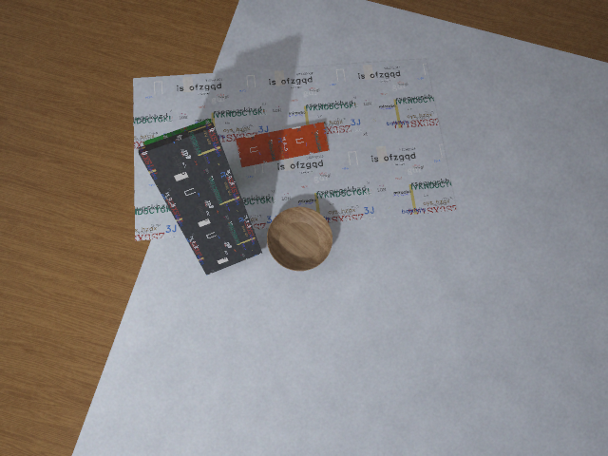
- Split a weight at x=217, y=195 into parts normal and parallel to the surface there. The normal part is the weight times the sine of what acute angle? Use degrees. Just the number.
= 34
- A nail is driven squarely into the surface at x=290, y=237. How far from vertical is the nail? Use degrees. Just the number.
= 0
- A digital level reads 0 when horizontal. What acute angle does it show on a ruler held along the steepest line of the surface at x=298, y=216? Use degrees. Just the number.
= 45
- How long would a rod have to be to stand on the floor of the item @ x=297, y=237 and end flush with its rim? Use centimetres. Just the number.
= 2.3
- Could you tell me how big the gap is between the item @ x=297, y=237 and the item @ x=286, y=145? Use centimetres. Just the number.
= 10.1
